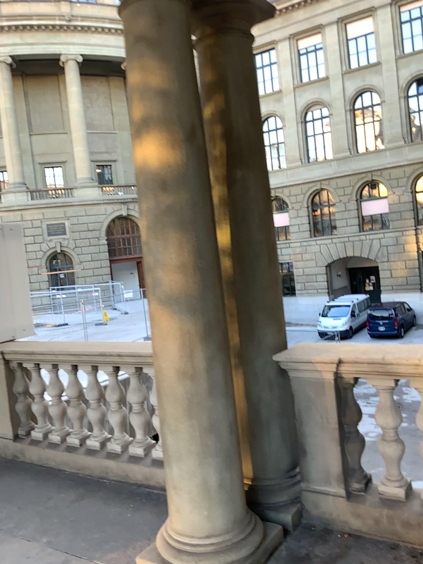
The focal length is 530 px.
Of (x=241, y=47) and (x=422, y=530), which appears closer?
(x=422, y=530)

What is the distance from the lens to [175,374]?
8.77 ft

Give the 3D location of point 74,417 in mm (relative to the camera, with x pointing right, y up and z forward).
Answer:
(-1109, -1100, 4372)

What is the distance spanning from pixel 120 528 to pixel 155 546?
0.54 m

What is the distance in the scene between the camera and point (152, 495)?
3663 mm

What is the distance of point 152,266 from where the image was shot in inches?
105

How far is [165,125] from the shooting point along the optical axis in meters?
2.61

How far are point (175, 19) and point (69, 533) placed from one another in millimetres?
2999

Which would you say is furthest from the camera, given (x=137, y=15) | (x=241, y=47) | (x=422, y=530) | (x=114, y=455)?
(x=114, y=455)

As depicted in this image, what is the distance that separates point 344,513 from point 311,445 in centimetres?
40

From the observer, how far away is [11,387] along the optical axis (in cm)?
470

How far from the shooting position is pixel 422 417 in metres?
2.77

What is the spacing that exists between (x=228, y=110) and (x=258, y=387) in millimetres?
1666

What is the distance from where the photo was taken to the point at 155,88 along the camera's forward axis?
2.59 meters

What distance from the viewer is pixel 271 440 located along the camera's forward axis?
3.23 m

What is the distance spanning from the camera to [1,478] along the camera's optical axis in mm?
4292

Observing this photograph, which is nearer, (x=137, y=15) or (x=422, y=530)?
(x=137, y=15)

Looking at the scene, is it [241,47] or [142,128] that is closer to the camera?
[142,128]

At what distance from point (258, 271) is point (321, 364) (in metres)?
0.65

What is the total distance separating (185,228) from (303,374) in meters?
1.11

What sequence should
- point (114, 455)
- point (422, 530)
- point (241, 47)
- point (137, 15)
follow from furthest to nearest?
point (114, 455), point (241, 47), point (422, 530), point (137, 15)

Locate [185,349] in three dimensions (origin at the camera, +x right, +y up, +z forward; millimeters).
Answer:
(-128, -335, 2649)

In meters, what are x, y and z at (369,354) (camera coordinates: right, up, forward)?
(0.85, -0.39, 2.88)
